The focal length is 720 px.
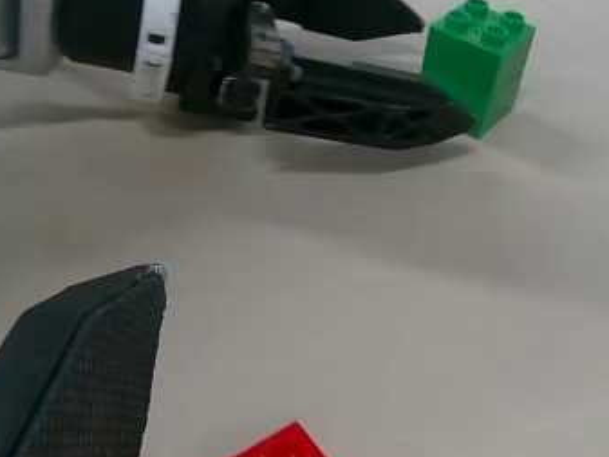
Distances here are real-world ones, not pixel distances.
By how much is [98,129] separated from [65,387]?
207 millimetres

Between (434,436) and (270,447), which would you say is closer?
(270,447)

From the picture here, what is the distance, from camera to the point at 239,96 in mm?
235

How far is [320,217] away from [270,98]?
4.2cm

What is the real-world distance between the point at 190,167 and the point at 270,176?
1.10 inches

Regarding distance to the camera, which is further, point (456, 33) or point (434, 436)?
point (456, 33)

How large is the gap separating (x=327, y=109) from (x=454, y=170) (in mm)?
56

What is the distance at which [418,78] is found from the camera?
247 mm

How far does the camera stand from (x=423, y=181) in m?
0.26

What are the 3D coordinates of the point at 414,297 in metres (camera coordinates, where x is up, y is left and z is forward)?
(-0.021, -0.033, 0.215)

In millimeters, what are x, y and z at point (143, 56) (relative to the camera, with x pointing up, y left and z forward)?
(54, 51, 227)

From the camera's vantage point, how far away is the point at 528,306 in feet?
0.70

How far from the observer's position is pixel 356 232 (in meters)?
0.23

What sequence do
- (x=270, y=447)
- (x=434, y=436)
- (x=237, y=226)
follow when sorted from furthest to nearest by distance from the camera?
(x=237, y=226)
(x=434, y=436)
(x=270, y=447)

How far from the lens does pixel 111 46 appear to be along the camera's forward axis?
0.23 m

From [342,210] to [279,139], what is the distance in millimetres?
44

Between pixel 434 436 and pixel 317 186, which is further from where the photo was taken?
pixel 317 186

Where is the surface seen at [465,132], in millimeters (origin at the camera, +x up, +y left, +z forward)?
(36, -60, 263)

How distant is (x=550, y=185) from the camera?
0.858 feet

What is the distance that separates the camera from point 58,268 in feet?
0.70

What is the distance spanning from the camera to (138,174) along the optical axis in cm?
24.5

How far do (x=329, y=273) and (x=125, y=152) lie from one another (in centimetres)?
8.8

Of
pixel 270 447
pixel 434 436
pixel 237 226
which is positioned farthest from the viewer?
pixel 237 226
